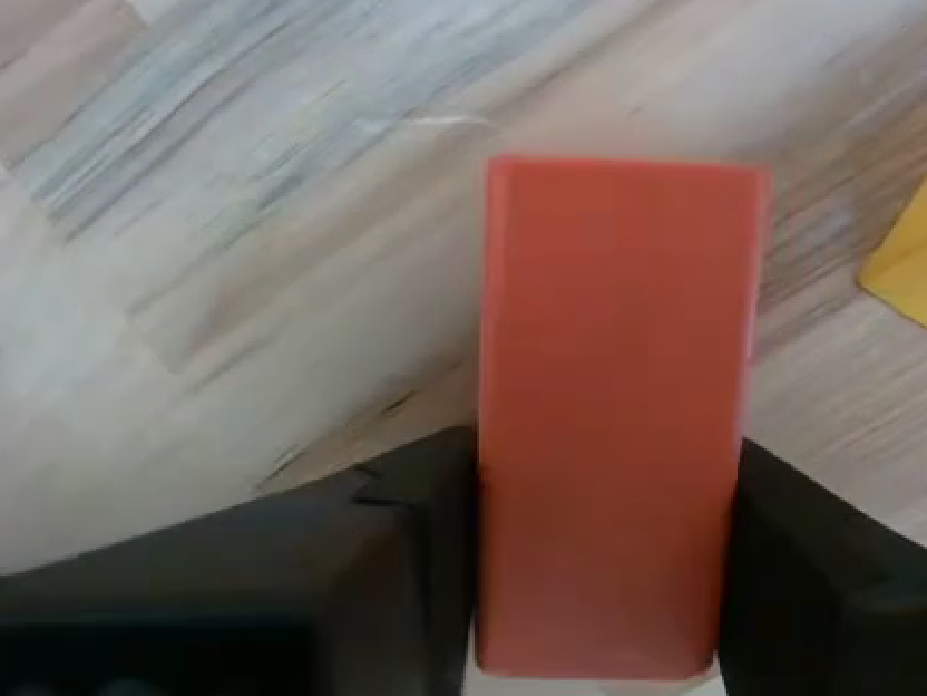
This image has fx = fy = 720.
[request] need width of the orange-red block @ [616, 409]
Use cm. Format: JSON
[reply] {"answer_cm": 3}
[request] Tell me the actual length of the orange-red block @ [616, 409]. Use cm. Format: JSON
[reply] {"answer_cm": 6}
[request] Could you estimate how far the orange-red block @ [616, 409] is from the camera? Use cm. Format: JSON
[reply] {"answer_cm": 9}
